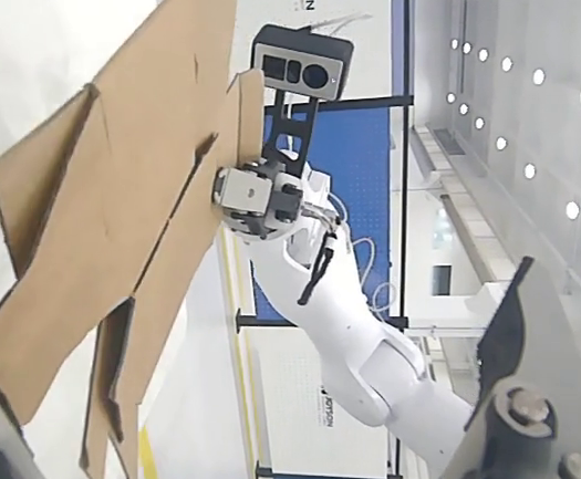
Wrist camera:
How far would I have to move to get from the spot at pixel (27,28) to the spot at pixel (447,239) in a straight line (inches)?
263.2 inches.
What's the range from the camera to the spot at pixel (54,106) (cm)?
42.3 centimetres.
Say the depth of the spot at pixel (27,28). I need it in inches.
15.0 inches.
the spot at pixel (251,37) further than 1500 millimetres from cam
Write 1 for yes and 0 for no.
1
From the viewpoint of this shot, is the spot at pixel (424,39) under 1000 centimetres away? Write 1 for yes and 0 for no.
1
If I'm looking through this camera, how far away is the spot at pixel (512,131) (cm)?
675.9 centimetres.
